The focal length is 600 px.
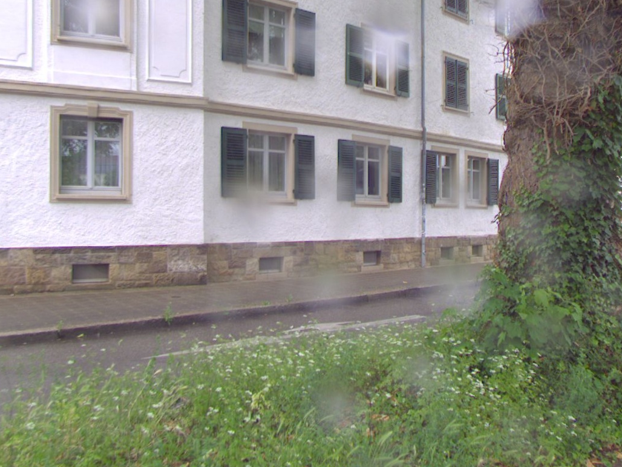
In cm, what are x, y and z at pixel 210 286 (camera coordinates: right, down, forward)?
(-206, 105, 1241)

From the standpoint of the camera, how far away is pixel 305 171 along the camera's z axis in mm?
14628

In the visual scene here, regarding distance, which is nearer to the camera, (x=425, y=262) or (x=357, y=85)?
(x=357, y=85)

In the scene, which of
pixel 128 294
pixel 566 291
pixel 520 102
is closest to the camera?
pixel 566 291

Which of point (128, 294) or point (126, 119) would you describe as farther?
point (126, 119)

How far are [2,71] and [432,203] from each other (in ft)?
38.9

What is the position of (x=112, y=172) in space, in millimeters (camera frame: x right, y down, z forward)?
(-4144, -1225, 12551)

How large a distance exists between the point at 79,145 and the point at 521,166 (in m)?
9.94

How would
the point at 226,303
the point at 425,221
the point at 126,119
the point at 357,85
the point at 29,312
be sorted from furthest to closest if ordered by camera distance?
the point at 425,221 > the point at 357,85 > the point at 126,119 > the point at 226,303 > the point at 29,312

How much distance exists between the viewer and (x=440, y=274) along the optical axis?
49.7ft

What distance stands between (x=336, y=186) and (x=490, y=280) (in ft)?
36.2

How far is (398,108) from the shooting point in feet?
55.4

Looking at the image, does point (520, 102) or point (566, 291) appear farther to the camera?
point (520, 102)

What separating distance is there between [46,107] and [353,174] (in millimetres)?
7461

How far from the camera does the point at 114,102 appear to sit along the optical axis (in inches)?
475

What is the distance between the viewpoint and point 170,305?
10134mm

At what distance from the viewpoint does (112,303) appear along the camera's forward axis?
1033 cm

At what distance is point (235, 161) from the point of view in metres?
13.4

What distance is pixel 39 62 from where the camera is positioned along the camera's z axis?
1146 cm

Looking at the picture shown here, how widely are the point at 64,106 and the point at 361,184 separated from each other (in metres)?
8.16

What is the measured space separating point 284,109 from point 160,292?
5225mm

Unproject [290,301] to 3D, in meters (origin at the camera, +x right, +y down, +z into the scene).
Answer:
(-0.37, 1.17, 10.78)

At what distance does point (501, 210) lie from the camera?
5.08 meters
